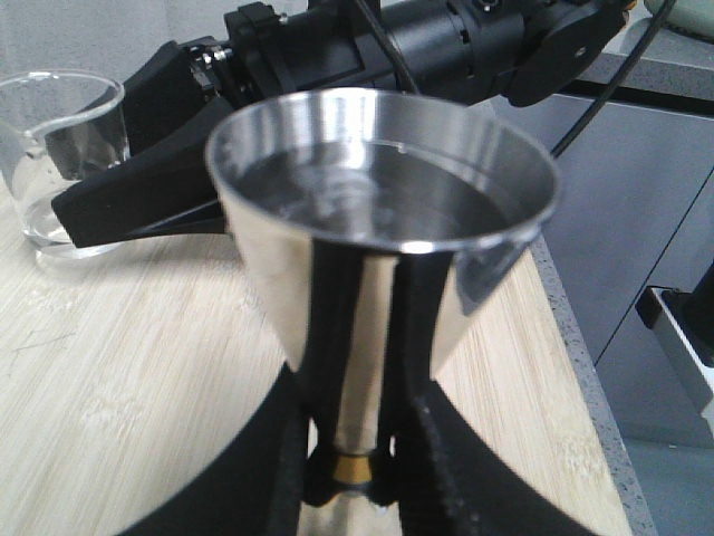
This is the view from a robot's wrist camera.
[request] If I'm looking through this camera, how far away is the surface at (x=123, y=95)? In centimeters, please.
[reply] The surface at (x=123, y=95) sits about 22.7 centimeters away.
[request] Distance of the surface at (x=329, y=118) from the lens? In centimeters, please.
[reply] Depth: 10.0 centimeters.
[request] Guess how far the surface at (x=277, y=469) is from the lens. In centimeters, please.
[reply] Estimated at 7.3 centimeters.
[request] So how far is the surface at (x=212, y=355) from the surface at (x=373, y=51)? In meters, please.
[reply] Around 0.136 meters, point to point.
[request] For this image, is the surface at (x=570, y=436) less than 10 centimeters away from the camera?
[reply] no
